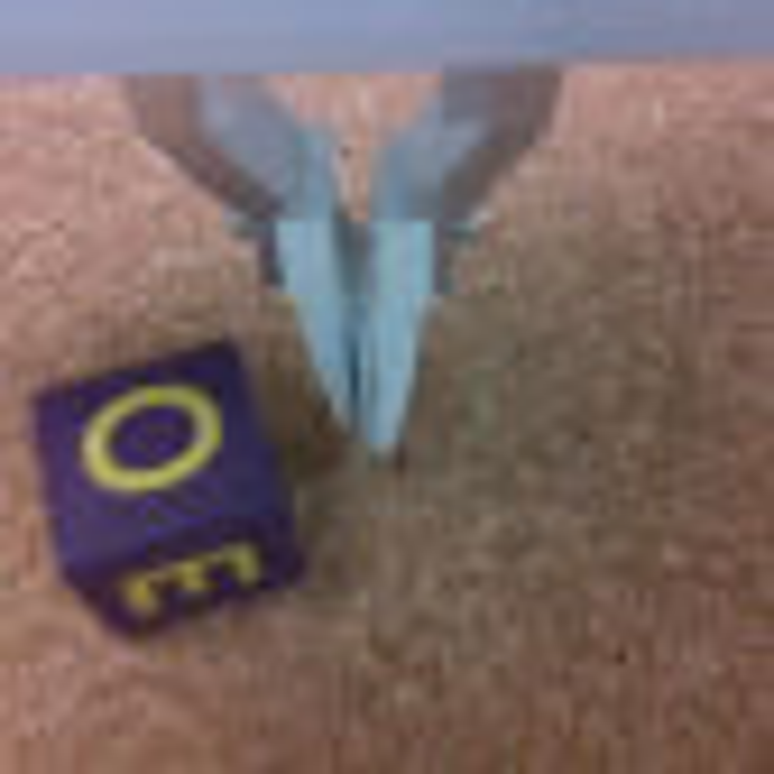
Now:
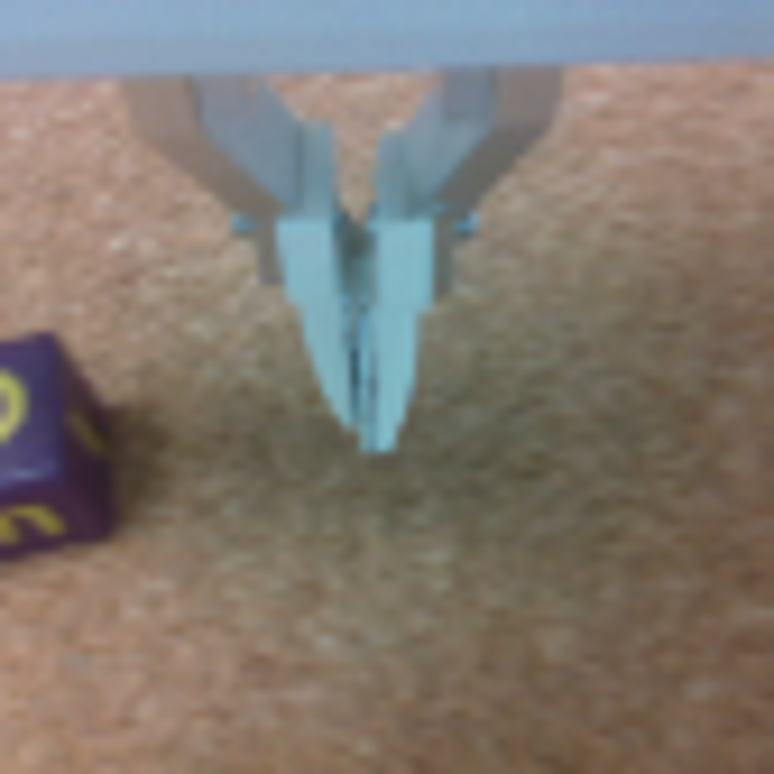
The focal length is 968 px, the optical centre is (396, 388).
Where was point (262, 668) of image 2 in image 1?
out of view
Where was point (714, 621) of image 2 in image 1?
out of view
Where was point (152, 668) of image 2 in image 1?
out of view
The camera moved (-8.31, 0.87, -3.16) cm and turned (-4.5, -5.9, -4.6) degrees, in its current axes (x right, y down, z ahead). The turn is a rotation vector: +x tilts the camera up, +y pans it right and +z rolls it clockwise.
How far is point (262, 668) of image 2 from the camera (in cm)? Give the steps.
In image 1: out of view, so can't triangulate
Estimated depth ≈ 19.4 cm
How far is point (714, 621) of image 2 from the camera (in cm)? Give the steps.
In image 1: out of view, so can't triangulate
Estimated depth ≈ 19.0 cm
